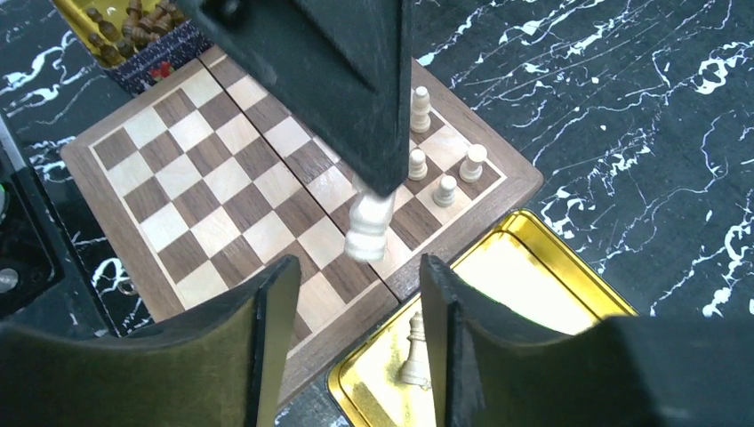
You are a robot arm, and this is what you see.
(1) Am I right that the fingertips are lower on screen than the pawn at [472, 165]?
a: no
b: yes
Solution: b
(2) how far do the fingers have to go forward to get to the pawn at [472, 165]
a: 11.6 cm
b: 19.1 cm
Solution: a
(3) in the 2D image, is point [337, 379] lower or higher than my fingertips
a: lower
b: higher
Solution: a
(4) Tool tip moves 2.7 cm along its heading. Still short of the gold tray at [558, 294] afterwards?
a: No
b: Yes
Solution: b
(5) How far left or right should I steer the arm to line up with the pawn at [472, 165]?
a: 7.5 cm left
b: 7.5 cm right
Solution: b
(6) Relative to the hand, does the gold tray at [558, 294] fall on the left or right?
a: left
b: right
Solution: b
